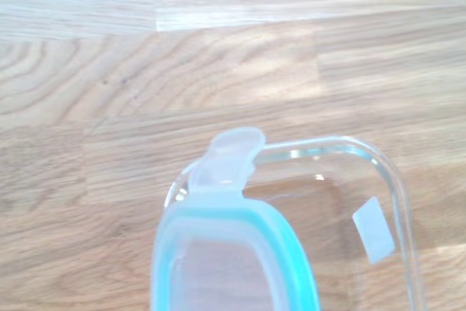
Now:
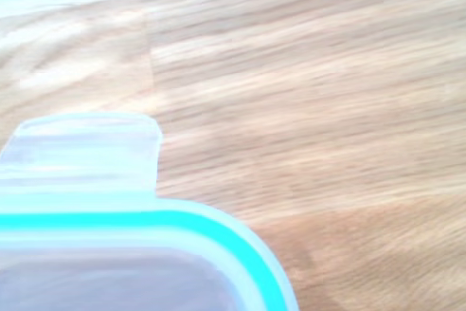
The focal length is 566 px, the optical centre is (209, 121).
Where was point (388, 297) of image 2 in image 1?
[459, 219]
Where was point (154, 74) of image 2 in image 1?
[320, 71]
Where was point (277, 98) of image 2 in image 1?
[395, 92]
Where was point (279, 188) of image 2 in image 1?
[396, 149]
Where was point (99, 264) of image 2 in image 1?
[287, 188]
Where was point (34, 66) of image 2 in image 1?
[241, 60]
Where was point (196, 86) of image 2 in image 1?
[345, 81]
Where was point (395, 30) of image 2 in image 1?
out of view
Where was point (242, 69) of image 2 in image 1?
[374, 72]
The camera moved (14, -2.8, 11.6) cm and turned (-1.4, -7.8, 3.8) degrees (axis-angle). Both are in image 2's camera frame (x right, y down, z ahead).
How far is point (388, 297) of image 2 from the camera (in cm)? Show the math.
In image 1: (459, 219)
Lens distortion: small
Corrected for the turn = (459, 219) rotated by (1.4, 7.8, -3.8) degrees = (563, 191)
Disparity in x = 563 - 388 = 175 px
Pixels from centre = 563 - 209 = 354 px
Depth = (focal length * move right - pixels from centre * move ahead) / disparity = (566 * 14 - 354 * 11.6) / 175 = (7924 - 4106.4) / 175 = 3817.6 / 175 = 21.8 cm
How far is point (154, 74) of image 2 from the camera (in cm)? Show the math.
In image 1: (320, 71)
Lens distortion: small
Corrected for the turn = (320, 71) rotated by (1.4, 7.8, -3.8) degrees = (399, 45)
Disparity in x = 399 - 154 = 245 px
Pixels from centre = 399 - 209 = 190 px
Depth = (focal length * move right - pixels from centre * move ahead) / disparity = (566 * 14 - 190 * 11.6) / 245 = (7924 - 2204) / 245 = 5720 / 245 = 23.3 cm
